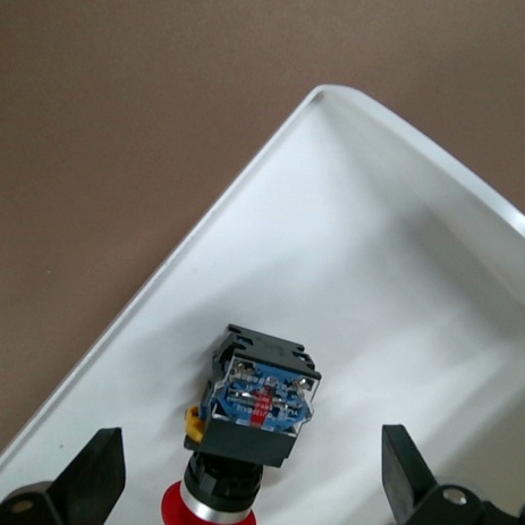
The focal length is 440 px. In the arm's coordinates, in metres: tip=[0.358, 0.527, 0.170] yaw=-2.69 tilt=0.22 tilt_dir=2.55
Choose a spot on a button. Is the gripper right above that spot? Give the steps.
Button: at (254, 414)
Where the gripper would land: (252, 433)
Error right in the picture ~ 0.001 m
Error up in the picture ~ 0.013 m
Picture right, in the arm's axes = (cos(yaw), sin(yaw)) = (cos(-2.69), sin(-2.69)) = (-0.900, -0.436)
Picture up, in the arm's axes = (-sin(yaw), cos(yaw)) = (0.436, -0.900)
Move = error right * picture right + error up * picture up = 0.001 * (-0.900, -0.436) + 0.013 * (0.436, -0.900) = (0.005, -0.012) m
New position = tip + move = (0.358, 0.527) + (0.005, -0.012) = (0.363, 0.515) m
Distance to move = sqrt(0.005**2 + (-0.012)**2) = 0.013 m
Lined up (within 0.02 m)? 0.013 < 0.02, so yes
